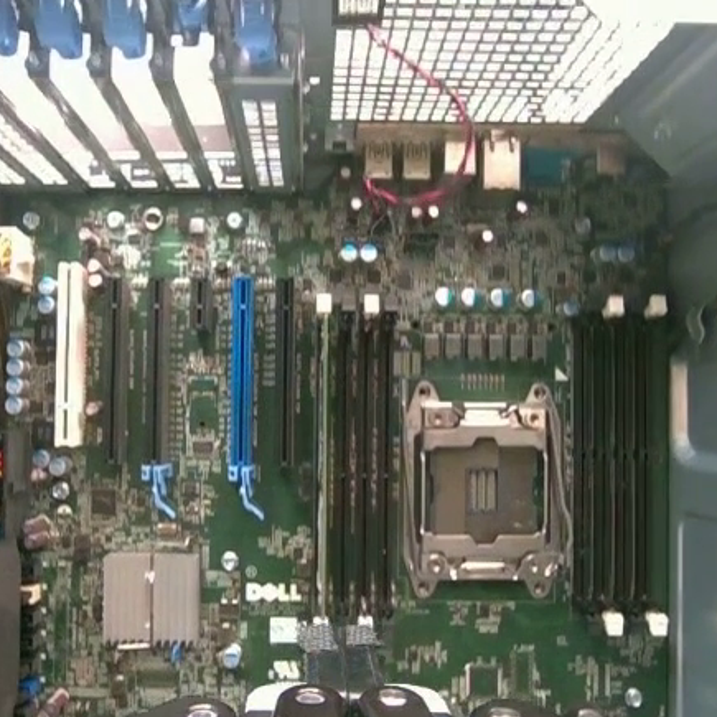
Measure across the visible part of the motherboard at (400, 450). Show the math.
Actual size ~ 30.5 cm
Endpoints: (35, 453), (665, 449)
Size in the image = sqrt((665 - 35)**2 + (453 - 449)**2) = 630 px
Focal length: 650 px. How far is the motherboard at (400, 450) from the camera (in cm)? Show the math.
Distance from the camera = focal length * actual size / size in the image = 650 * 30.5 / 630 = 31.5 cm
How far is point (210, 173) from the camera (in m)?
0.30
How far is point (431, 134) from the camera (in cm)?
29.3
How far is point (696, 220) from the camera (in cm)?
29.0
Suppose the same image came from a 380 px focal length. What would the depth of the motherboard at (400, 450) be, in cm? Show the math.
Distance from the camera = focal length * actual size / size in the image = 380 * 30.5 / 630 = 18.4 cm
